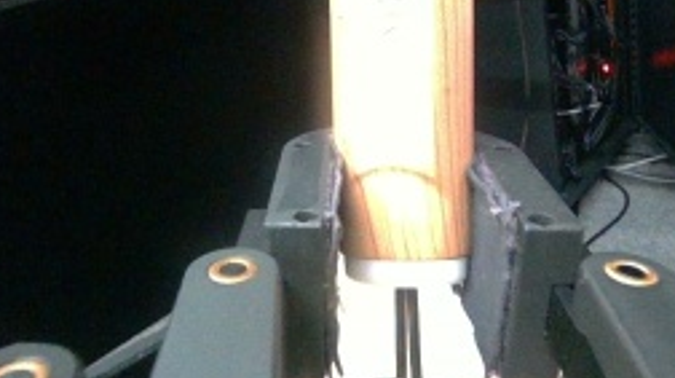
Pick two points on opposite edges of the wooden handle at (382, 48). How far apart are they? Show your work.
Actual size: about 2.3 cm
Endpoints: (333, 48), (472, 48)
Size in pixels = 472 - 333 = 139 px
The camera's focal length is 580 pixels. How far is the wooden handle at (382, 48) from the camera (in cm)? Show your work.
Distance from the camera = focal length * actual size / size in pixels = 580 * 2.3 / 139 = 9.6 cm
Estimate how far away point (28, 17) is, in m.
1.02
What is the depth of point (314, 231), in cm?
7.5
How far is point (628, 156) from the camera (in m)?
1.89
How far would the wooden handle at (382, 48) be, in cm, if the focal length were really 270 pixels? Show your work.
Distance from the camera = focal length * actual size / size in pixels = 270 * 2.3 / 139 = 4.5 cm
